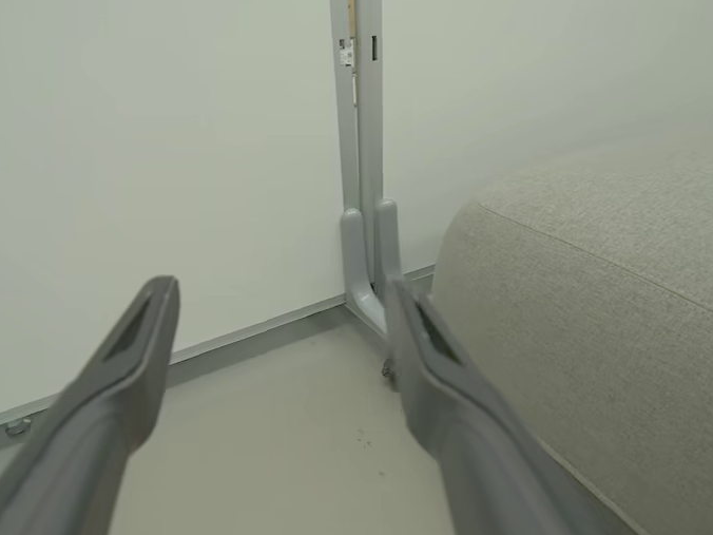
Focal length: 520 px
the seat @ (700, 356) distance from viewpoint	432 mm.
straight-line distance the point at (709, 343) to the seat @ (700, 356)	11 mm.
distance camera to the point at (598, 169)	631 mm.
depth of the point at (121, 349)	83 mm.
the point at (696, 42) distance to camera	1178 mm.
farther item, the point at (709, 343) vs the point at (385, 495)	The point at (385, 495).
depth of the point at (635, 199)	556 mm.
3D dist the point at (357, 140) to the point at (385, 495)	512 mm.
